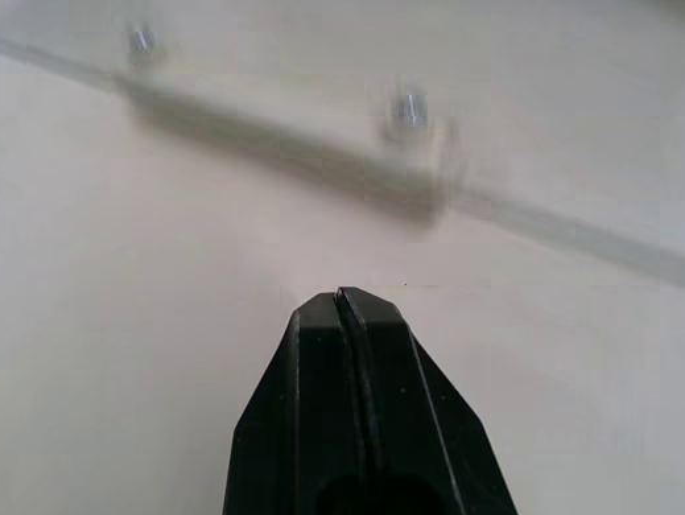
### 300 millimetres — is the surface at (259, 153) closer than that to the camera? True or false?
True.

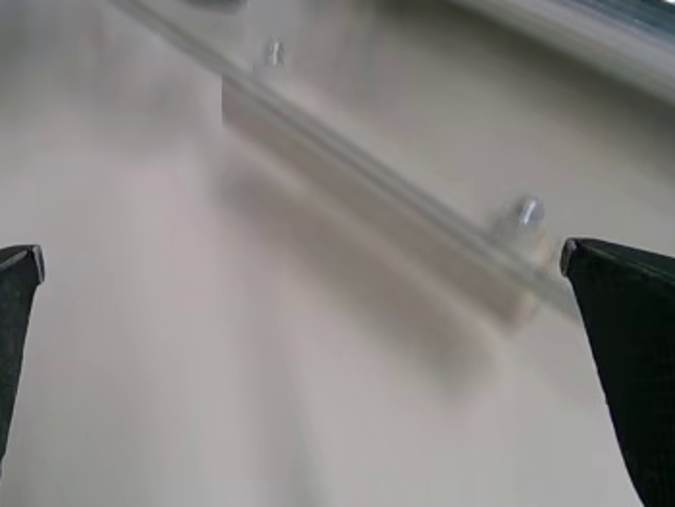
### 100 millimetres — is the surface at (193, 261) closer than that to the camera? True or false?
False.

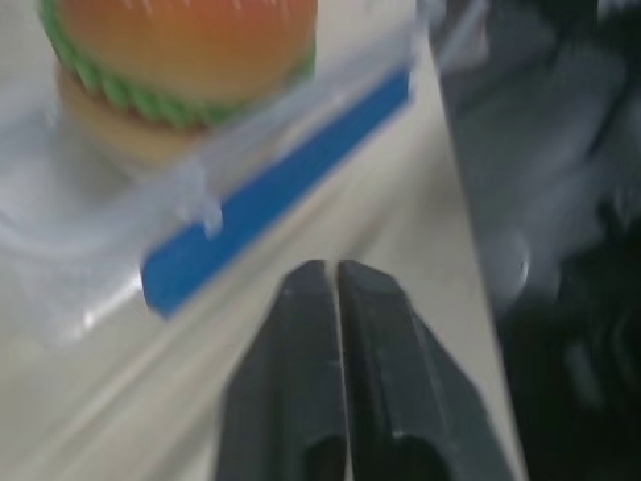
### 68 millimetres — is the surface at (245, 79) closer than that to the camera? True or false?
False.

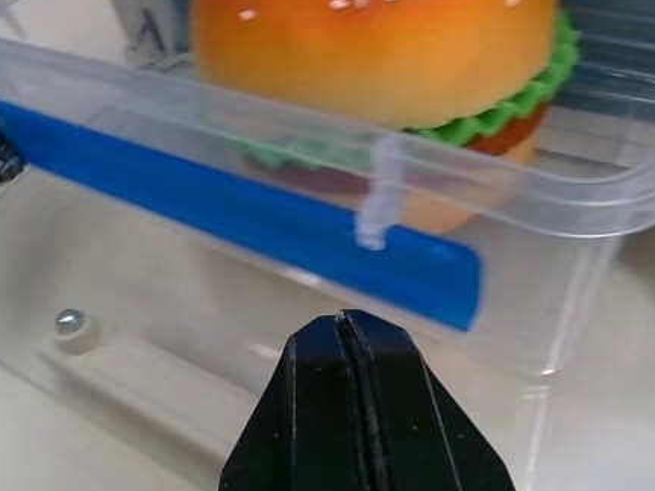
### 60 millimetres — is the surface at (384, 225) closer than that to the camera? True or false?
False.

